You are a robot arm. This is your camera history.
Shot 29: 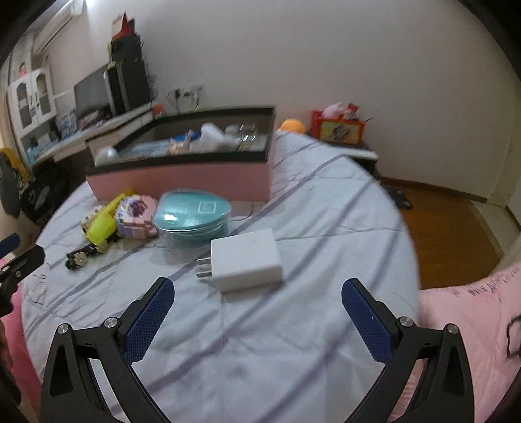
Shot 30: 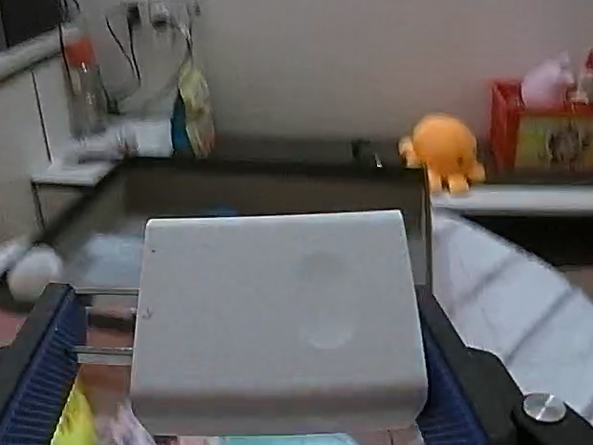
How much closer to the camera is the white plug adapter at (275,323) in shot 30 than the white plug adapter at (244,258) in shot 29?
4.4 centimetres

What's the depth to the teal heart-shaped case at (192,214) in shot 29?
16.7 centimetres

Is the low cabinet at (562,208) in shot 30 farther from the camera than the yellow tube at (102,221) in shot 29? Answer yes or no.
Yes

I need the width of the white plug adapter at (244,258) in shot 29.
4.2 centimetres

